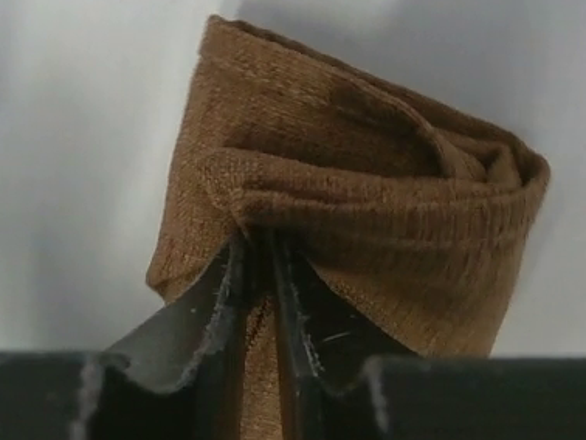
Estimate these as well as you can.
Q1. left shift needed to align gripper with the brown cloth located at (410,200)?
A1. no

